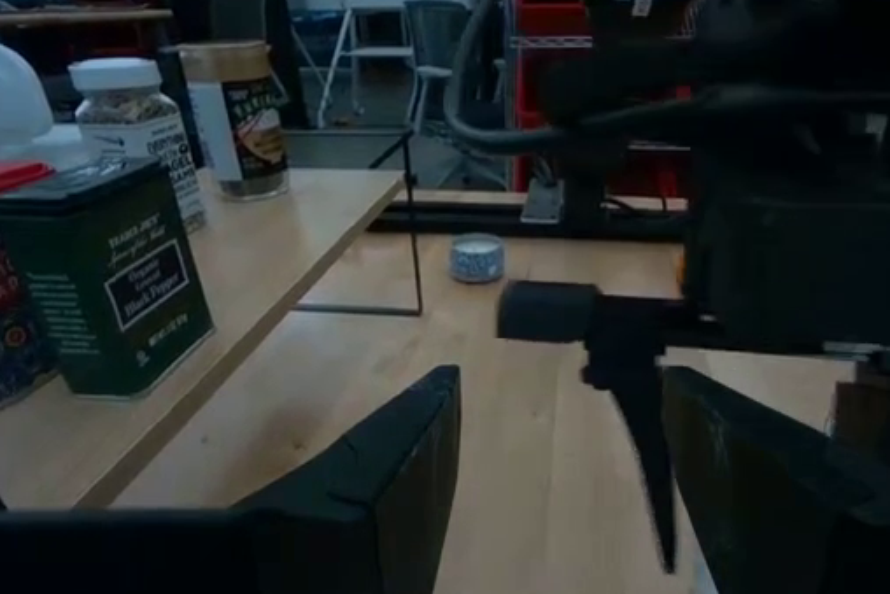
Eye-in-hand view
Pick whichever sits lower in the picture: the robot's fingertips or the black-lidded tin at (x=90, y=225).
the robot's fingertips
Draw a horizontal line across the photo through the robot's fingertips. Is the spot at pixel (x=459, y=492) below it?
yes
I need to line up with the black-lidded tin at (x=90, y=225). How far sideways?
left 15.8 cm
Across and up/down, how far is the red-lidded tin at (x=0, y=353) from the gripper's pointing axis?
left 20.4 cm; down 3.8 cm
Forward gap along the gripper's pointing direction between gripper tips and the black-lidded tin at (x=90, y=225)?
roughly 9.7 cm
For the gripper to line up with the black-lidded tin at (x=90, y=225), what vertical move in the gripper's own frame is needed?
up 1.1 cm
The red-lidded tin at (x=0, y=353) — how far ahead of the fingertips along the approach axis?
roughly 9.5 cm
